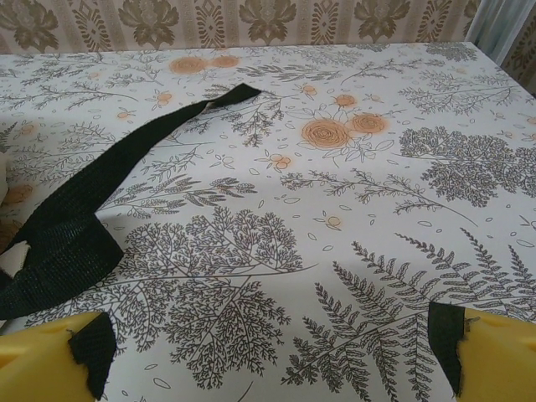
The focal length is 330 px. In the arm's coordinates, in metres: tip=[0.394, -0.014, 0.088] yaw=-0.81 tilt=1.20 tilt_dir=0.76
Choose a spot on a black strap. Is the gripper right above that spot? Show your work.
Black strap: pixel (73, 253)
Spot straight below the gripper: (274, 392)
Offset right in the picture ≈ -0.098 m
Offset up in the picture ≈ 0.055 m
Picture right, in the arm's axes = (cos(yaw), sin(yaw)) = (cos(-0.81), sin(-0.81)) = (0.689, -0.724)
Picture up, in the arm's axes = (-sin(yaw), cos(yaw)) = (0.724, 0.689)
Move = offset right * picture right + offset up * picture up = -0.098 * (0.689, -0.724) + 0.055 * (0.724, 0.689) = (-0.028, 0.109) m
Goal = tip + move = (0.394, -0.014) + (-0.028, 0.109) = (0.366, 0.095) m
Length of the move = sqrt((-0.028)^2 + 0.109^2) = 0.113 m
Lined up (within 0.02 m)? 0.113 >= 0.02, so no
